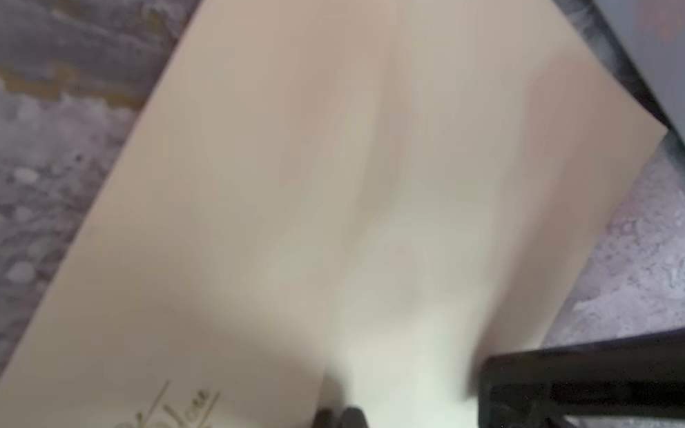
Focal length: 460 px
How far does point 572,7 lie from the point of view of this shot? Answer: 3.8 inches
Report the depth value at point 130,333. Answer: 3.0 inches
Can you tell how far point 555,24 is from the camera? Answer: 3.8 inches
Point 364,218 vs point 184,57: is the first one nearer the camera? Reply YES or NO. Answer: NO
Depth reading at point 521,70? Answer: 3.8 inches
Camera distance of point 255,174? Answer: 3.0 inches
